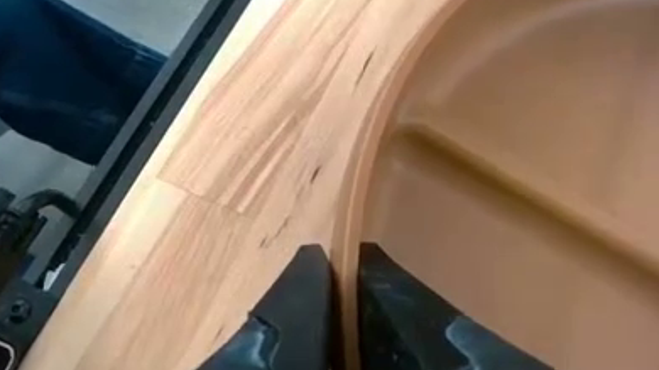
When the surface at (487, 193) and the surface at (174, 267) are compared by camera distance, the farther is the surface at (174, 267).
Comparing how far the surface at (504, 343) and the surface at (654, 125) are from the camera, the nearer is the surface at (504, 343).
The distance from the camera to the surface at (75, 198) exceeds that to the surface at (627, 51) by 7.1 cm.
